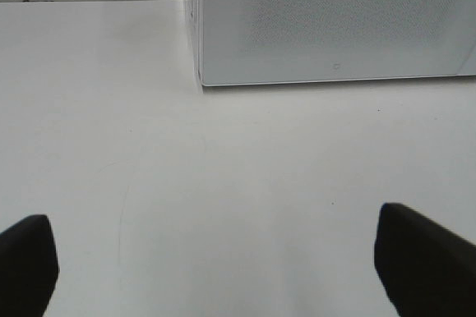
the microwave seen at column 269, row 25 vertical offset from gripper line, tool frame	Up by 37 mm.
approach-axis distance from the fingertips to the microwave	398 mm.
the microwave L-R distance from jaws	Right by 67 mm.
